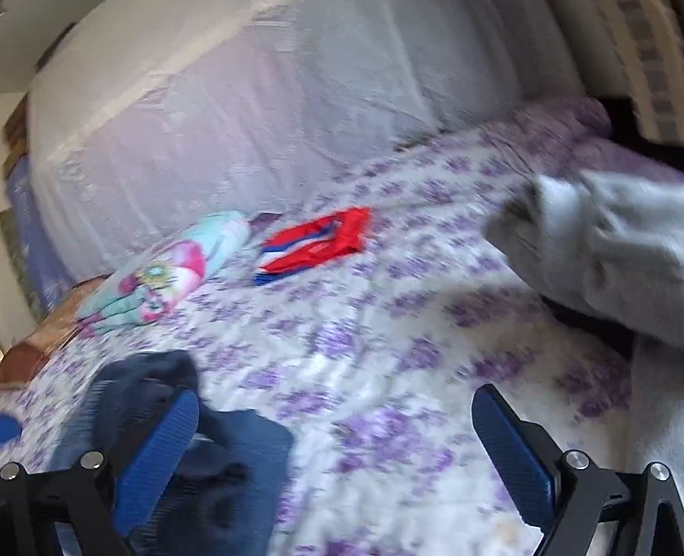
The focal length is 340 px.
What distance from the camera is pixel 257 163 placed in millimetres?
911

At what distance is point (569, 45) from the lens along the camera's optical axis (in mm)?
580

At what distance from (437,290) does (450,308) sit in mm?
48

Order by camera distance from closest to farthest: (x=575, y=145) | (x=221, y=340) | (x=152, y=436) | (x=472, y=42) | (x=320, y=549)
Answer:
(x=152, y=436), (x=320, y=549), (x=221, y=340), (x=575, y=145), (x=472, y=42)

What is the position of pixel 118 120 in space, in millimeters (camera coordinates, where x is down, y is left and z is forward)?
(-534, 736, 872)

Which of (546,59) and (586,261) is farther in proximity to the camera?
(546,59)

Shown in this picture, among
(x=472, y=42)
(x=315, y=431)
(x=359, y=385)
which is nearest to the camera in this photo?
(x=315, y=431)

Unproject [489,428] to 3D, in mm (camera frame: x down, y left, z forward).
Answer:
(46, -46, 92)

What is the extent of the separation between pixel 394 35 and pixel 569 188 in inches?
27.22

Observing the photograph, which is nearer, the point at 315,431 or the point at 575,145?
the point at 315,431

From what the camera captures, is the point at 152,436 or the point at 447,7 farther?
the point at 447,7

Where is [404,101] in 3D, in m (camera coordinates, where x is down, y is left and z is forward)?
(-0.421, -0.148, 0.729)

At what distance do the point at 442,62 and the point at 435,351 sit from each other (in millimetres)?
720

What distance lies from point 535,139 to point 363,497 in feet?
2.49

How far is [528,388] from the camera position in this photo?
20.2cm

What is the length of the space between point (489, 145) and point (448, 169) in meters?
0.12

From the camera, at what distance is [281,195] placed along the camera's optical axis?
3.095 feet

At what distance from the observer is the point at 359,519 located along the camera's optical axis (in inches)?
6.35

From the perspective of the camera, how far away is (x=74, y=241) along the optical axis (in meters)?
1.05

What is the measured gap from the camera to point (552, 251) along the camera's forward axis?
202mm

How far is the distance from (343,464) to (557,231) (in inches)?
8.49

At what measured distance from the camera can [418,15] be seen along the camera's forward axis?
0.64 m

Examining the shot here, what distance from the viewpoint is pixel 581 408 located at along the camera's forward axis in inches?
6.44
